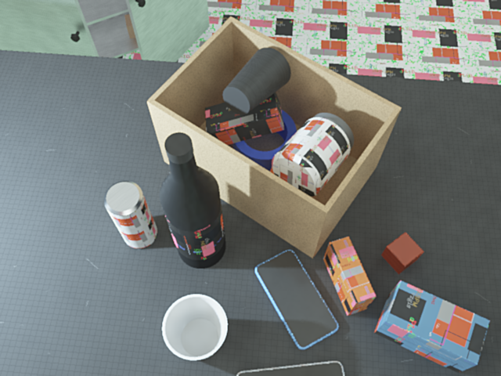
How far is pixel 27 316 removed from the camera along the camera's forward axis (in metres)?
0.78

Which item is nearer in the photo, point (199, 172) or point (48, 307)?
point (199, 172)

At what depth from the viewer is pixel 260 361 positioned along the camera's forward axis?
74.7 cm

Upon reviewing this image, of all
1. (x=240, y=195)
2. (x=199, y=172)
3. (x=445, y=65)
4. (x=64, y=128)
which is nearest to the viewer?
(x=199, y=172)

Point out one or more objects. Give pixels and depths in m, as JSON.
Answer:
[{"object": "box", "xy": [348, 276], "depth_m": 0.730}, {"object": "jar", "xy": [314, 153], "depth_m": 0.720}]

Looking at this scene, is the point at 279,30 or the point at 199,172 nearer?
the point at 199,172

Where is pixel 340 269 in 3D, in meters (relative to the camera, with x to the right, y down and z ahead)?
(0.127, 0.115, 0.736)

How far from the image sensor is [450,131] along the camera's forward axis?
0.92 m

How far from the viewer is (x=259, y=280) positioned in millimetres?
799

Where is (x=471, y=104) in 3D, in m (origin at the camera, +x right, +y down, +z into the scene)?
(0.401, -0.151, 0.951)

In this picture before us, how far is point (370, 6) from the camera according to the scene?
215.0cm

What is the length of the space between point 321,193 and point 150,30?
1143mm

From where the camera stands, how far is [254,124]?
0.81 metres

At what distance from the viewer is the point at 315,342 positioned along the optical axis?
752 millimetres

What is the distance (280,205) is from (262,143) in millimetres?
201

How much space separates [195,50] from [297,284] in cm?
145.6

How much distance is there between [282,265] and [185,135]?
1.048 ft

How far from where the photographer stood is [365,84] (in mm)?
972
